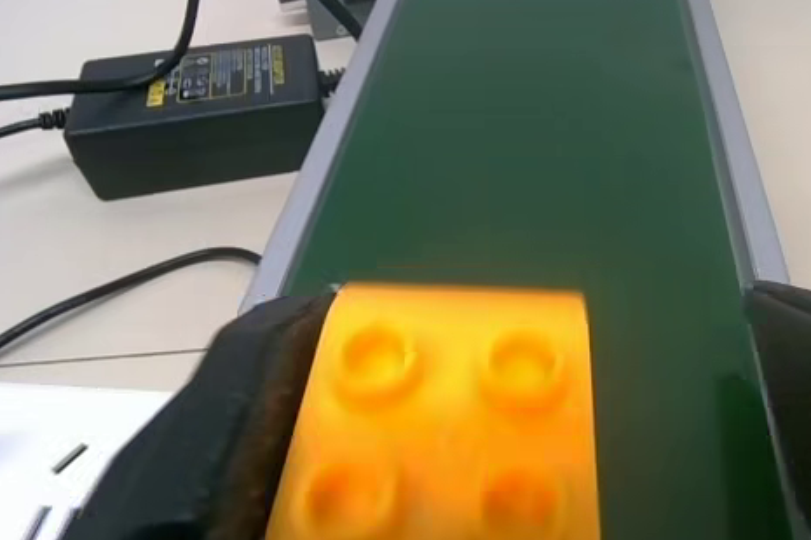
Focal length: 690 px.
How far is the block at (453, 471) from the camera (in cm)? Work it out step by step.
Physical size: about 3.3 cm
Edges: (283, 471), (595, 471)
Size in the image = 595 - 283 = 312 px
Distance from the camera = focal length * physical size / size in the image = 690 * 3.3 / 312 = 7.3 cm
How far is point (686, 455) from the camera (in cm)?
9.7
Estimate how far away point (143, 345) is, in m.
0.204
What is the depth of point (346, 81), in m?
0.170
